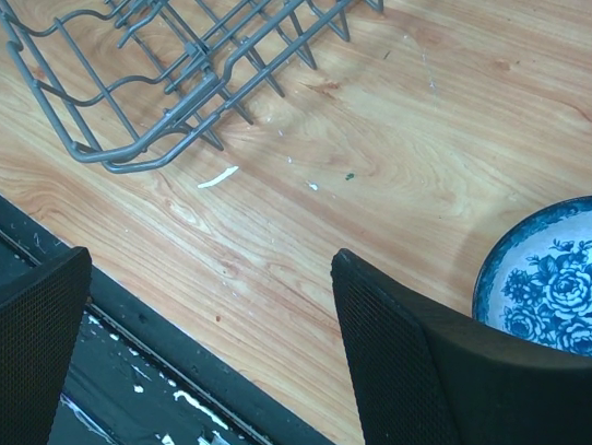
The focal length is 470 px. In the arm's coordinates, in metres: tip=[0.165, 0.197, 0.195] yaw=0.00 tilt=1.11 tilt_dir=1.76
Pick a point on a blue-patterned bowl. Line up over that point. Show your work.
Blue-patterned bowl: pixel (584, 289)
Spot straight below the gripper: (315, 278)
Gap right in the picture ≈ 0.148 m
Gap up in the picture ≈ -0.009 m
Picture right, in the arm's axes = (cos(yaw), sin(yaw)) = (cos(0.00), sin(0.00)) = (1.000, 0.000)
Picture up, in the arm's axes = (-sin(yaw), cos(yaw)) = (0.000, 1.000)
Move = gap right × picture right + gap up × picture up = 0.148 × (1.000, 0.000) + (-0.009) × (0.000, 1.000) = (0.148, -0.009) m
Target = tip + move = (0.165, 0.197) + (0.148, -0.009) = (0.313, 0.188) m
Length of the move = √(0.148² + (-0.009)²) = 0.148 m
Lined up before the move (within 0.02 m)? 0.148 ≥ 0.02, so no
